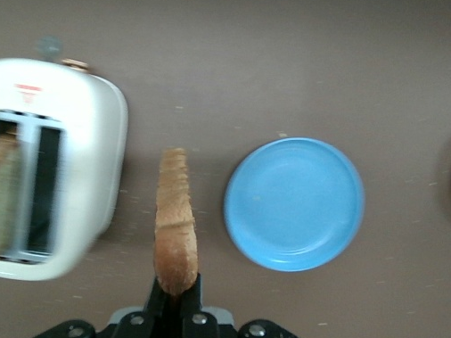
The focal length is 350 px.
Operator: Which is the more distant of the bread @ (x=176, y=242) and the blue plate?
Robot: The blue plate, I'd say.
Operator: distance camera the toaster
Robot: About 12.8 inches.
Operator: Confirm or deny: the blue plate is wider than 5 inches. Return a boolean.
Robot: True
